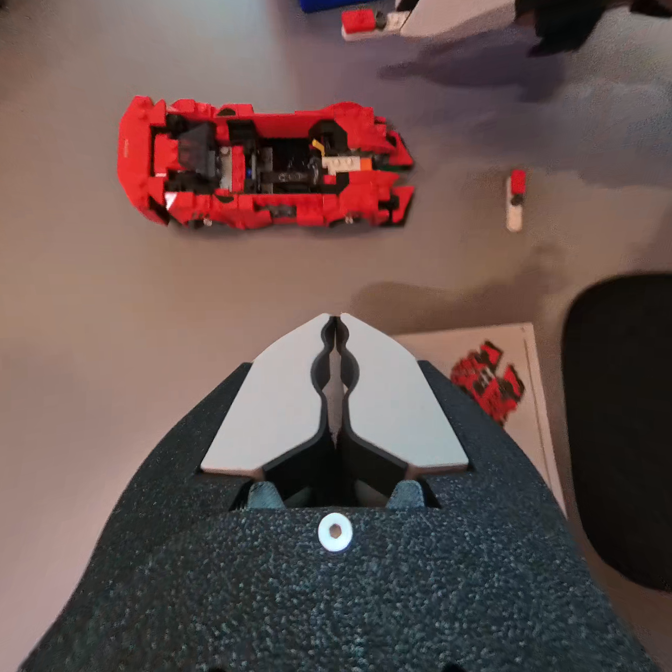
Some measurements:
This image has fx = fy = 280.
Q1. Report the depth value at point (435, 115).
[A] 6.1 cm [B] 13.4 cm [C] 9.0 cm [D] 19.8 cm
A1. D

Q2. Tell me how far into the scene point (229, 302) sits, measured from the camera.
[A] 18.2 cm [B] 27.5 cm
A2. A

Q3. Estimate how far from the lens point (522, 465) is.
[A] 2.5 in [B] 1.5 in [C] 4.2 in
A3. A

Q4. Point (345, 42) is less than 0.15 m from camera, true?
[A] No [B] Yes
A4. A

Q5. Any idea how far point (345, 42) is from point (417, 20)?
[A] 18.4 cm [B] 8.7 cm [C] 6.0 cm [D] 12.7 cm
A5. B

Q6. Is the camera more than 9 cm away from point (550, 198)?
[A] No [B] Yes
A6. B

